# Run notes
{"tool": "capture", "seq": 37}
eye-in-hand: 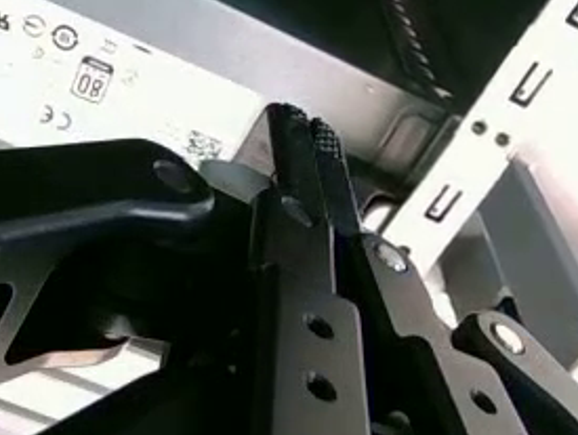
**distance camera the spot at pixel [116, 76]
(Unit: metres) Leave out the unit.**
0.213

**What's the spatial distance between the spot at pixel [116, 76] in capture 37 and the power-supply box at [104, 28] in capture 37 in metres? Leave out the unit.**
0.013

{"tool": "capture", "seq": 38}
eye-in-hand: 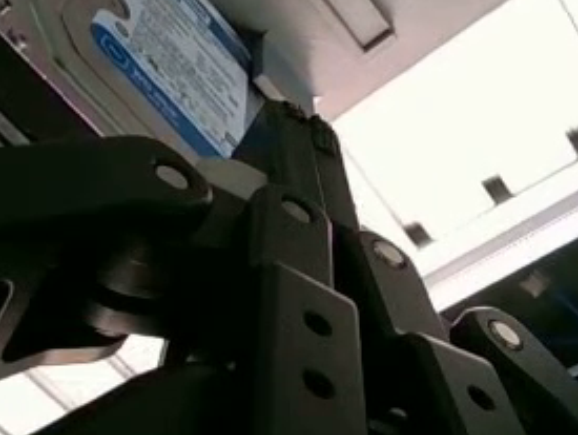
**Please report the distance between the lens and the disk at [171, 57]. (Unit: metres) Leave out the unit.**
0.236

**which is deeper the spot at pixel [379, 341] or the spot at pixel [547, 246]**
spot at pixel [547, 246]

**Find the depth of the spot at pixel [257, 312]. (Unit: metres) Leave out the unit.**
0.093

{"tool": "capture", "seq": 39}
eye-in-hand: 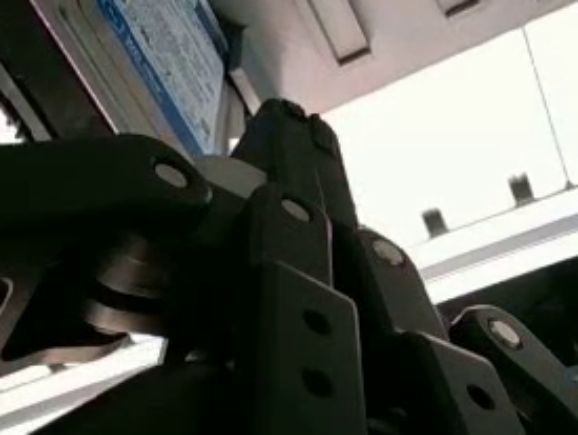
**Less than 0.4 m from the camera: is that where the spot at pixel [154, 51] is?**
yep

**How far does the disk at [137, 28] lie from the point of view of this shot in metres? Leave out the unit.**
0.212

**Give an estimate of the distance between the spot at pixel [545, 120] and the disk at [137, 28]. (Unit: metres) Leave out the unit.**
0.202

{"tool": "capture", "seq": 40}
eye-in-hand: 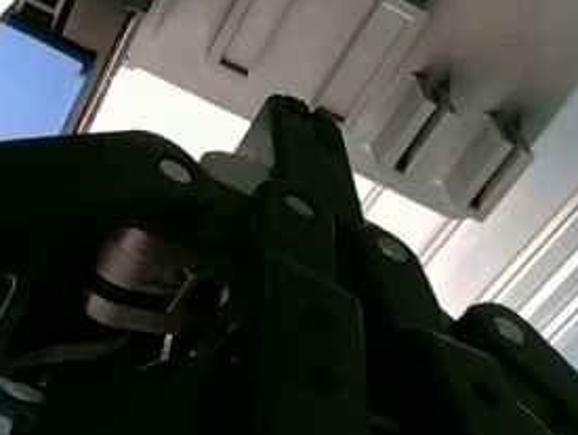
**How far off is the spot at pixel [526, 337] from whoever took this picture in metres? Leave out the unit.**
0.126

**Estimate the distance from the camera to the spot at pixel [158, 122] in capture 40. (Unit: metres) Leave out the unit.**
0.345

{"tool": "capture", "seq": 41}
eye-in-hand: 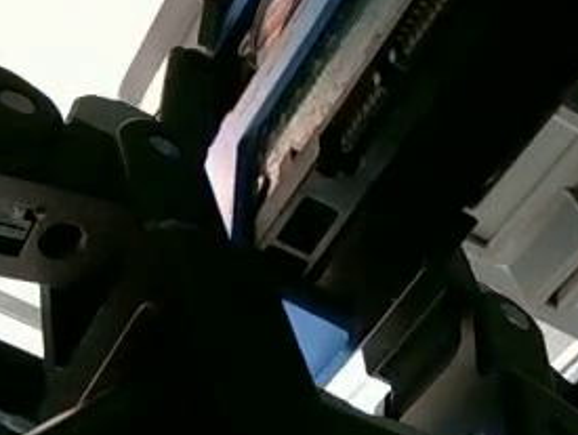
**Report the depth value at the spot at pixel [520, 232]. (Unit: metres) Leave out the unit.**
0.291

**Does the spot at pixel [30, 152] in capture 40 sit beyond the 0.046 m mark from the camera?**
yep

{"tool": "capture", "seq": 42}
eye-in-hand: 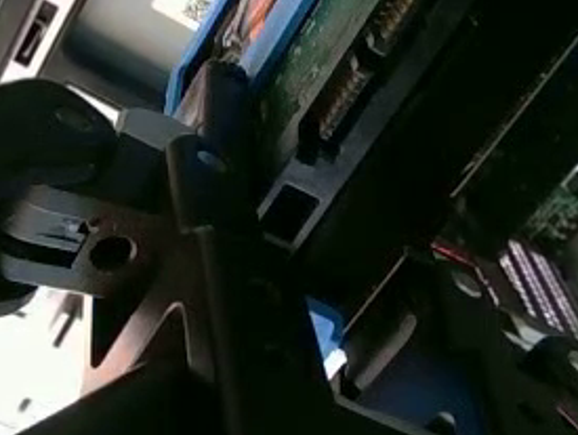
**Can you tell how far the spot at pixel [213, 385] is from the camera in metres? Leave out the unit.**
0.078

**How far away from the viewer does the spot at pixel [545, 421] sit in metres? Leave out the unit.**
0.099

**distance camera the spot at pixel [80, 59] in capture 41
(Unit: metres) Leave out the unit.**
0.260

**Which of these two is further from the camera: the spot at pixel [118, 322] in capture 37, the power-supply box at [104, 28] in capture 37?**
power-supply box at [104, 28] in capture 37

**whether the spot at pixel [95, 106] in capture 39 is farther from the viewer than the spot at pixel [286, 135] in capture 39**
yep

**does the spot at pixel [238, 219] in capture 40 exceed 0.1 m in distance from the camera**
yep

